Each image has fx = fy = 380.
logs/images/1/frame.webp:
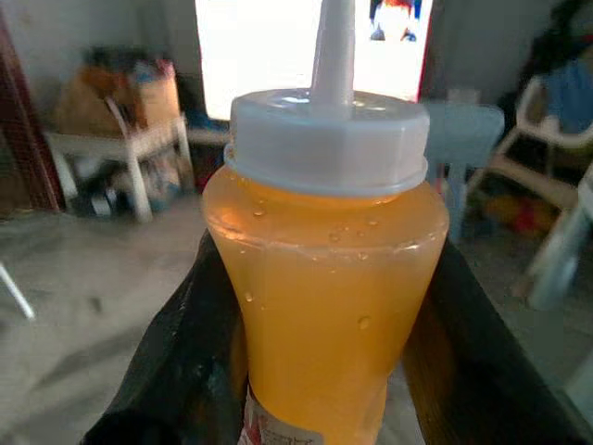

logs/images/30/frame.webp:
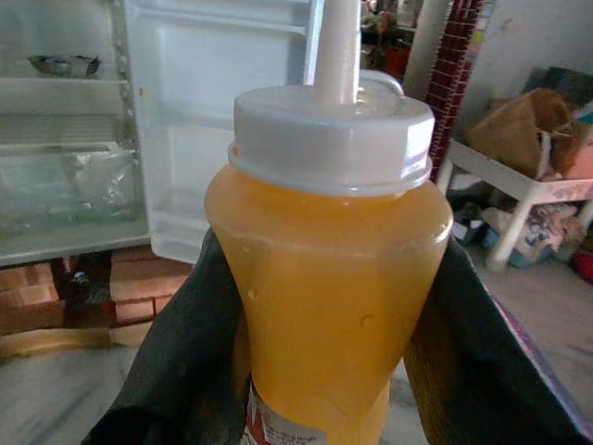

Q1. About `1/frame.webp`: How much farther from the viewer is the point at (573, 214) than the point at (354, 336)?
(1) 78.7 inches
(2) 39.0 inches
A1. (2)

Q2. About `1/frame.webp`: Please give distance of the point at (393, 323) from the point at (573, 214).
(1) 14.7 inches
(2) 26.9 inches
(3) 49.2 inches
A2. (3)

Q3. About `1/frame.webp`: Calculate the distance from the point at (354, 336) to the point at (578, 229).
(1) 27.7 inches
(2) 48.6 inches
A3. (2)

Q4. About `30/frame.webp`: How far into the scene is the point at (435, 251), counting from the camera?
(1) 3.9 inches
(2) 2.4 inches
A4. (2)

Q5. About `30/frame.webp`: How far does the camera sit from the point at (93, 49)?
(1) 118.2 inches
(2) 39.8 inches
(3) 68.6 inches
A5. (2)

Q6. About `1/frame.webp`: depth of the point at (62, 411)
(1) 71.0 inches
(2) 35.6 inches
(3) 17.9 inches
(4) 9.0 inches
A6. (2)

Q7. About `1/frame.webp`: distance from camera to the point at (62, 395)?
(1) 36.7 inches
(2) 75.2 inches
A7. (1)

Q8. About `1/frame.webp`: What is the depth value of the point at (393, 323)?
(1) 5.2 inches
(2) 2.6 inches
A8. (2)

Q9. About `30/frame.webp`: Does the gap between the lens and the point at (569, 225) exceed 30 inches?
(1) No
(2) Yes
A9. (2)

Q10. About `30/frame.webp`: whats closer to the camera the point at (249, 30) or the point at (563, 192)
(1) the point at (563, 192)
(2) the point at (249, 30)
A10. (2)

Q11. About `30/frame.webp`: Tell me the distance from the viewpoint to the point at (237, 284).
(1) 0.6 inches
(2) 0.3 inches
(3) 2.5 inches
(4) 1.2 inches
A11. (3)

